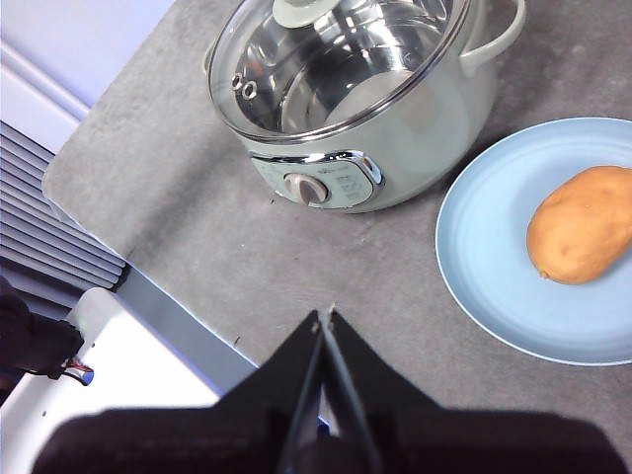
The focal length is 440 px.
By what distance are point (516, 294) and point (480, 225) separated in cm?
6.7

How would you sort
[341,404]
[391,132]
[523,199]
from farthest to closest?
[523,199] > [391,132] > [341,404]

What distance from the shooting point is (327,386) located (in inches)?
4.50

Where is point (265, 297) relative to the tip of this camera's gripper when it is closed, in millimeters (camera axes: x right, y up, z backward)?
(-60, -38, -321)

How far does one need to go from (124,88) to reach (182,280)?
43.2 cm

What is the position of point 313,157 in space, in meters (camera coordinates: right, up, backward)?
(-0.008, 0.061, -0.350)

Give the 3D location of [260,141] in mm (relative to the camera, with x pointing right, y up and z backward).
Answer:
(-52, 77, -366)

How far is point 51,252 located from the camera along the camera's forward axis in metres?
1.446

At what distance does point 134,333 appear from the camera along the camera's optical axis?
51.9 cm

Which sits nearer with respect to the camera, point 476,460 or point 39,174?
point 476,460

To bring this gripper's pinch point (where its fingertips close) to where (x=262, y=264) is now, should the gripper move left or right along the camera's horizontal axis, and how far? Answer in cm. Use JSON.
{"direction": "left", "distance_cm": 6.6}

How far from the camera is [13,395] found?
21.98 inches

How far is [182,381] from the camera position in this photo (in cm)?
46.2

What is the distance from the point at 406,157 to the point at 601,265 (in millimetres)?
157

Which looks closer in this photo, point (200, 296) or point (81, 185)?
point (200, 296)

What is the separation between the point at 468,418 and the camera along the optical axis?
57 mm

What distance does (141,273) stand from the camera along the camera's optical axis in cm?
54.8

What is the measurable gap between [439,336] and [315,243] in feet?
0.518

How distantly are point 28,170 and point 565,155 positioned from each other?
145.4 centimetres

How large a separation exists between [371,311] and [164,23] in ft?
2.265

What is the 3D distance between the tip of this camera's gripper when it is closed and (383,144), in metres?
0.232

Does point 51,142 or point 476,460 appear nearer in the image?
point 476,460

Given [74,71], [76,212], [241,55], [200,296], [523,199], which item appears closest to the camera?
[523,199]

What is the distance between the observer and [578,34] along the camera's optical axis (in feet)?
1.408

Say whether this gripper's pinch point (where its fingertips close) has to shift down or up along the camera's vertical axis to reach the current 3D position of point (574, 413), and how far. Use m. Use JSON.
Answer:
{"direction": "down", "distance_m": 0.095}

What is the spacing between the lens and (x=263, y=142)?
36.3 cm

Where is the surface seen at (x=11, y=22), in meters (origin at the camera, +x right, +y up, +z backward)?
(-0.823, 0.562, -1.163)
